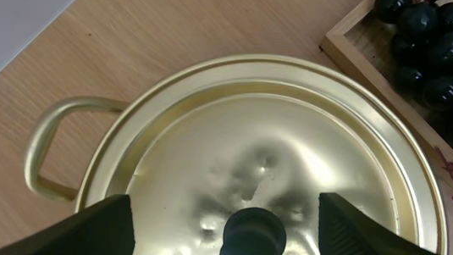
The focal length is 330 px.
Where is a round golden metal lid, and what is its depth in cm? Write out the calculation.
Location: (267, 132)
Edge pixels: (80, 192), (438, 192)
Apparent span = 438 − 80 = 358 px
Real span ≈ 16.4 cm
Depth = focal length × real span ÷ apparent span = 330 × 16.4 ÷ 358 = 15.1 cm
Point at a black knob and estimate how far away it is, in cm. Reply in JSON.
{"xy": [255, 234], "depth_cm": 12.3}
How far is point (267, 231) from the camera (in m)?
0.129
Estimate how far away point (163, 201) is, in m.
0.156
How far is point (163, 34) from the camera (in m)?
0.233
